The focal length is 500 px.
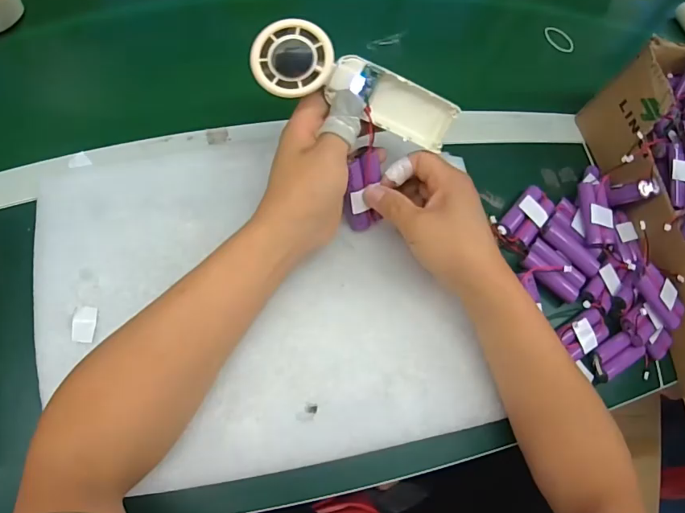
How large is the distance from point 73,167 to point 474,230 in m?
0.351

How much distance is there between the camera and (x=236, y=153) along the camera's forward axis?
43.6cm

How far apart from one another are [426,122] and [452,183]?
0.054 metres

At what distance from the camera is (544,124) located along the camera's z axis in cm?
53.0

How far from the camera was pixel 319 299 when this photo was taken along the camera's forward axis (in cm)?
40.0

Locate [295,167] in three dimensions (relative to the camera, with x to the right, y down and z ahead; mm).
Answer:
(-32, -62, 337)

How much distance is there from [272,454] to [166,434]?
88mm

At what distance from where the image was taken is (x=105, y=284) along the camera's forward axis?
1.214ft

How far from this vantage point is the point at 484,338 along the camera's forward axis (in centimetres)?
38.4

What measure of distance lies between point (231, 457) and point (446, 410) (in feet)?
0.581

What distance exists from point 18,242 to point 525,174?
50.2cm

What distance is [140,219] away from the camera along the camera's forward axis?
39.4 cm

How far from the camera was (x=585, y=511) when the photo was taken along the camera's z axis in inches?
12.71

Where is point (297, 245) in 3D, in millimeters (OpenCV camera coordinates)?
(-31, -8, 341)

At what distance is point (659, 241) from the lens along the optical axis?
0.447 m

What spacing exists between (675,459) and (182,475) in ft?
5.428

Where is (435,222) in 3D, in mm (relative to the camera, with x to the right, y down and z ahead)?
(68, -26, 362)

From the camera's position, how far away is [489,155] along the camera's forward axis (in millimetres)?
496
